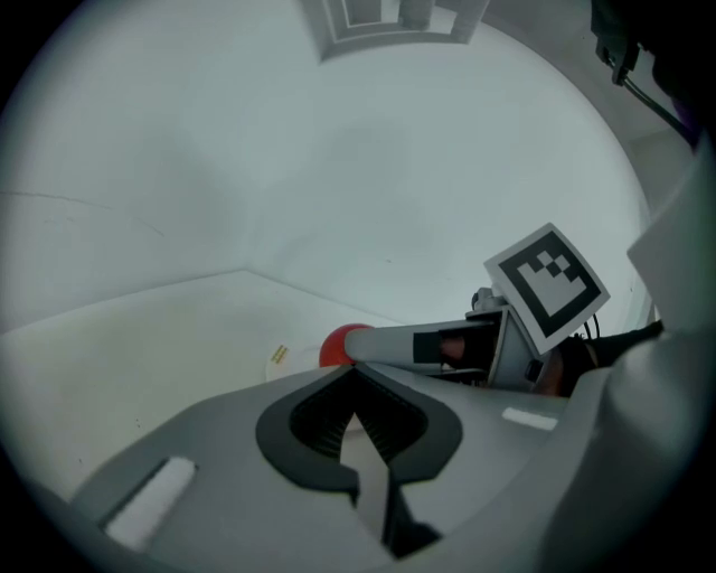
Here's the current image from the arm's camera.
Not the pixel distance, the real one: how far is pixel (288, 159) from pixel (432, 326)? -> Approximately 548 mm.
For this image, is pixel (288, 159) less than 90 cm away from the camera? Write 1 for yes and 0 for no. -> 1
